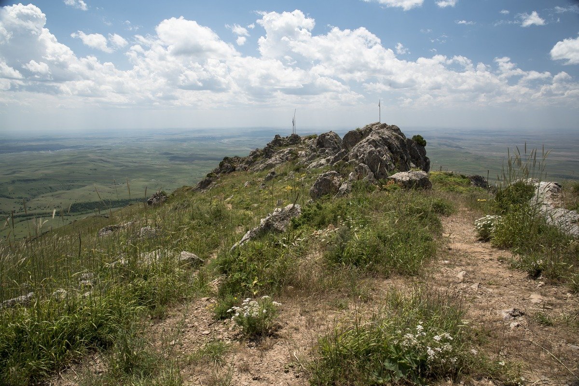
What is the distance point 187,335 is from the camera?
4.14m

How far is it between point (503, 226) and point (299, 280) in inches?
200

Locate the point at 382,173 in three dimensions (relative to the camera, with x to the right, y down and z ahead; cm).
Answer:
(432, -91, 1325)

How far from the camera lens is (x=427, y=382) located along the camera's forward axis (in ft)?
9.64

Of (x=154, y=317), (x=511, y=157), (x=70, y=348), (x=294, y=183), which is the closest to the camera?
(x=70, y=348)

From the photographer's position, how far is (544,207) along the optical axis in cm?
745

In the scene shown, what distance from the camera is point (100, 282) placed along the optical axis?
15.1 feet

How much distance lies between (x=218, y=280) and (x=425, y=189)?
9018 mm

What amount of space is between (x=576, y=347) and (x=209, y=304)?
4974 mm

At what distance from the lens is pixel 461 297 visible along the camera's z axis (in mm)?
4391

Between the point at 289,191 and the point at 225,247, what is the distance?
780 centimetres

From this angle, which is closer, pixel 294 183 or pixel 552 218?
pixel 552 218

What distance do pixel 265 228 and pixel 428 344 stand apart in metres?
4.78

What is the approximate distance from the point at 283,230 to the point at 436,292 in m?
3.84

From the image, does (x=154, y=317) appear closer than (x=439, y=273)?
Yes

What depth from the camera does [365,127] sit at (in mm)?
23281

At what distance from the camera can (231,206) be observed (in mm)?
14031

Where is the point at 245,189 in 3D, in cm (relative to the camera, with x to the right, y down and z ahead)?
(-306, -25, 1995)

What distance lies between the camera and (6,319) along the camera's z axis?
11.8ft

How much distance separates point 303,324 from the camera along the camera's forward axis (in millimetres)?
4168

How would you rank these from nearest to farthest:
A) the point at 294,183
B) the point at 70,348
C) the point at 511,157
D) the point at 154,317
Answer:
the point at 70,348 < the point at 154,317 < the point at 511,157 < the point at 294,183

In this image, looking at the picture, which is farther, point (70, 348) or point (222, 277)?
point (222, 277)

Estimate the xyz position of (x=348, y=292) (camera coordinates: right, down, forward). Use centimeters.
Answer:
(99, 169, 483)
